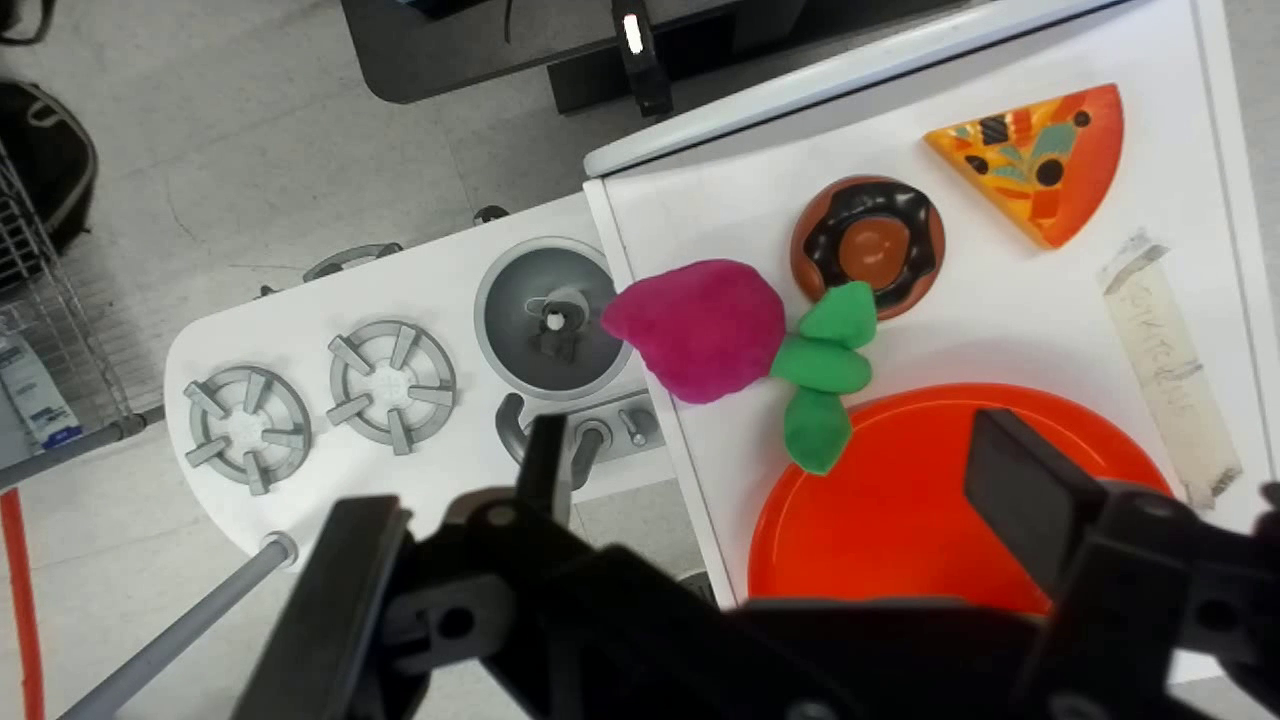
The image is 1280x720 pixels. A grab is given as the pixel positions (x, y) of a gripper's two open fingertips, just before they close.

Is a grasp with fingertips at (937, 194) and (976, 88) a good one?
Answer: No

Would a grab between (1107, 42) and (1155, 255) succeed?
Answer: No

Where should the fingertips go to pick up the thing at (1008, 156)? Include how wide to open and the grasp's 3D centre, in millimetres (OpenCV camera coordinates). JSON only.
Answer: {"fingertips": [[1019, 88], [1058, 259]], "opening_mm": 71, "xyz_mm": [161, -74, 295]}

